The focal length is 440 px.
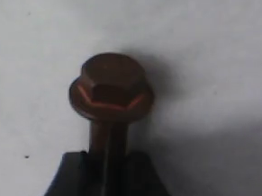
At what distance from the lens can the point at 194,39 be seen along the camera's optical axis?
3.89 inches

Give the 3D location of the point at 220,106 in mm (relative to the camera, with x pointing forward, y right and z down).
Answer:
(103, 21, 2)

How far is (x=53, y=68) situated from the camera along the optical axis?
0.390ft

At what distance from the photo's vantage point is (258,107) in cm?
10.0

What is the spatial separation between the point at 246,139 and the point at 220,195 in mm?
18

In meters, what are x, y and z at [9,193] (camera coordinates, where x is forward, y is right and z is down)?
(0.150, -0.041, 0.032)

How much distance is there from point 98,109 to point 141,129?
0.023m

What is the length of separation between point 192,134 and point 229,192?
0.017 metres

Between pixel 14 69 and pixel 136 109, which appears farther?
pixel 14 69

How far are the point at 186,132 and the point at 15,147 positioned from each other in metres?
0.058

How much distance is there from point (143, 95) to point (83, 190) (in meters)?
0.023

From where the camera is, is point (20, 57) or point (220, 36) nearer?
point (220, 36)

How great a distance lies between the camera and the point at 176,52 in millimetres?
102

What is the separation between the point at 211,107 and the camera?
10.5cm

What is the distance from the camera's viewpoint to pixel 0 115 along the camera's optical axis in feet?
0.445

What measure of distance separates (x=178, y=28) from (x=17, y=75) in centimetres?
5.2

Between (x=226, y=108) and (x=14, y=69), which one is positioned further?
(x=14, y=69)

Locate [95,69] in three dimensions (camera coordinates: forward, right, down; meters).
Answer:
(0.096, -0.008, -0.006)

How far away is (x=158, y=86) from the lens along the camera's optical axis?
0.108m

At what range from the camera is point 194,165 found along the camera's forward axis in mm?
114

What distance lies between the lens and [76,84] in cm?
9.9
